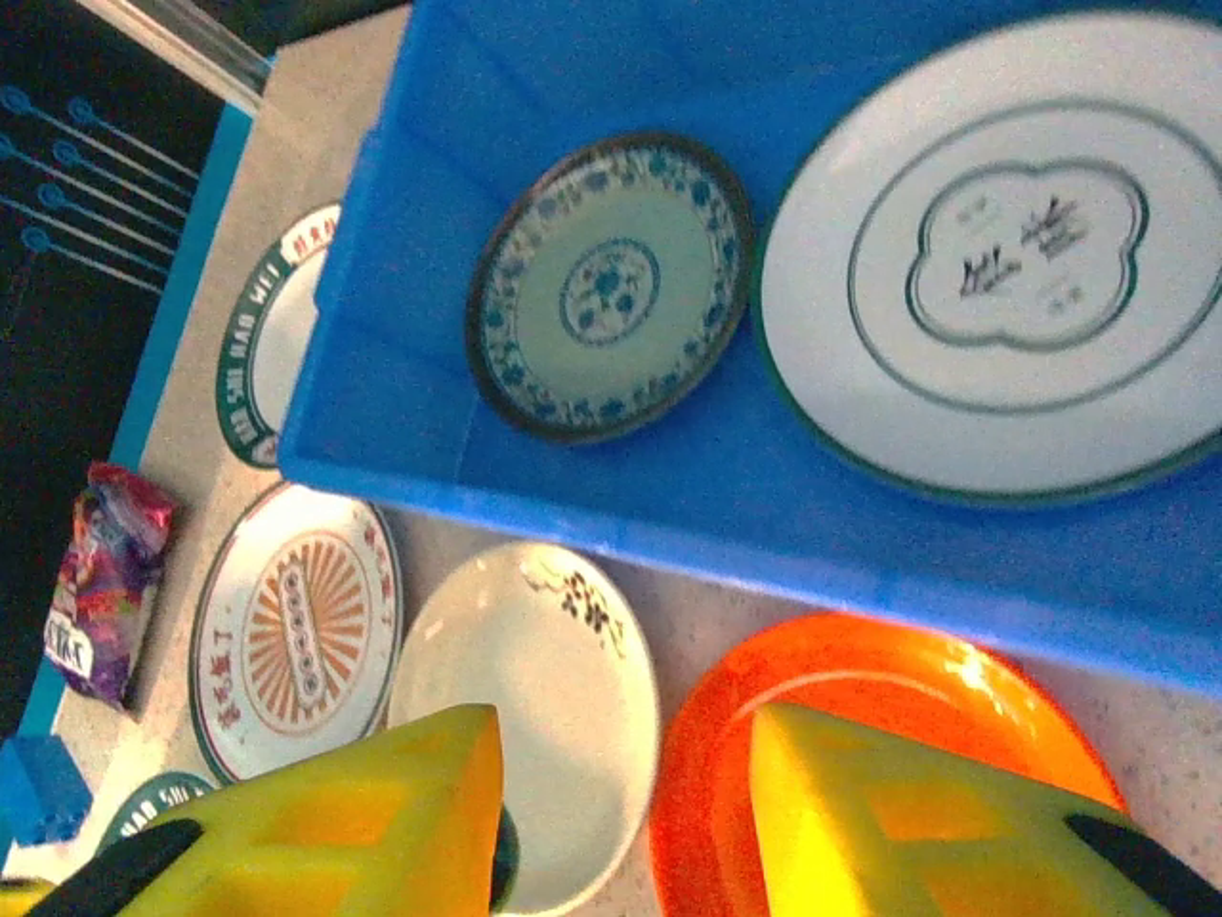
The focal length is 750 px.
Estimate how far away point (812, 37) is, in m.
0.307
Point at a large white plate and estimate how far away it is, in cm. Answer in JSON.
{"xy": [993, 249], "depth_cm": 26.1}
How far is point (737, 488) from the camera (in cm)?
30.1
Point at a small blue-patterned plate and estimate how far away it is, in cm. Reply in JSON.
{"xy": [611, 287], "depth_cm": 35.0}
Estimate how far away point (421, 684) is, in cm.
35.6
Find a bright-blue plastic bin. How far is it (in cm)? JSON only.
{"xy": [860, 526], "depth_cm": 27.1}
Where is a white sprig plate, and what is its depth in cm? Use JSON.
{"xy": [554, 688], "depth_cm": 32.7}
